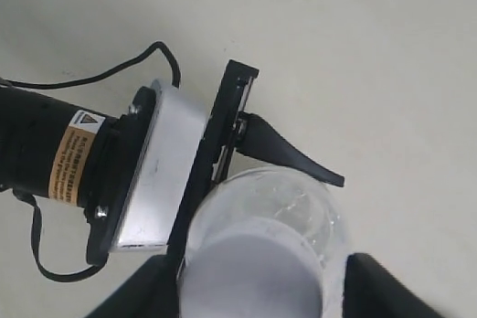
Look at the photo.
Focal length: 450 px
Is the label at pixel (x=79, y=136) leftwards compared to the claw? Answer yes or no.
Yes.

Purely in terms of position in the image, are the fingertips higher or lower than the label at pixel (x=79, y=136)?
Lower.

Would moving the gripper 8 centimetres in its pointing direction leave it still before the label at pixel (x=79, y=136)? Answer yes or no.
Yes.

